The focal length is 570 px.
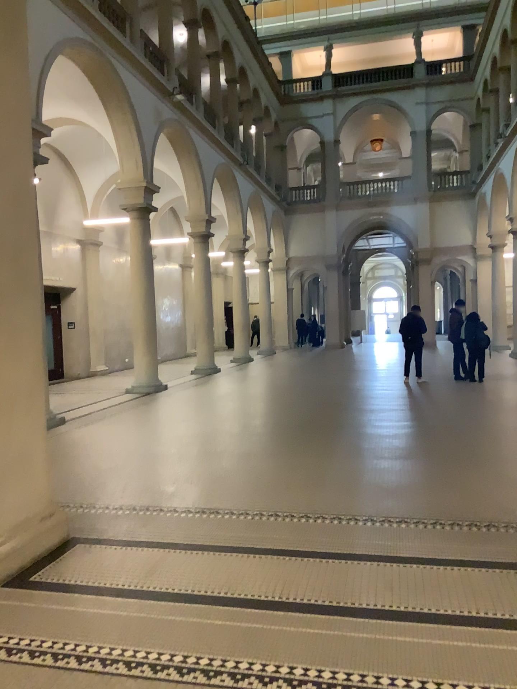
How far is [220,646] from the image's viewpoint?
2707 mm

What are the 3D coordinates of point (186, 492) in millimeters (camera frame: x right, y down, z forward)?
(-614, 1336, 4898)

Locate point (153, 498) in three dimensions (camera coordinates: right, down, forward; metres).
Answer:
(-0.88, 1.36, 4.81)

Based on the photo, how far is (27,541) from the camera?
147 inches

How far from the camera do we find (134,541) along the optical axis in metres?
4.03

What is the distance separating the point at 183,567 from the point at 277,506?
1.17 m

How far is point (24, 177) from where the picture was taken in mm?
3992

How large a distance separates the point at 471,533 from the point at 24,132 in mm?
4194

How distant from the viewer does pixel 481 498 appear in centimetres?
450

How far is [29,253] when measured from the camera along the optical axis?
3967mm

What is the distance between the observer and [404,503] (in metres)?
4.51

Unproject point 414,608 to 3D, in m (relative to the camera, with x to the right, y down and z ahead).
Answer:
(0.82, 1.42, 2.99)

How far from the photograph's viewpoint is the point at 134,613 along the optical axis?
302 centimetres

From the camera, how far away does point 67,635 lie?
284 centimetres

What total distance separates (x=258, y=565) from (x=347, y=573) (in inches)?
22.0

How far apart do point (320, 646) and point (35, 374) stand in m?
2.56

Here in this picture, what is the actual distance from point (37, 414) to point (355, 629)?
2527 mm
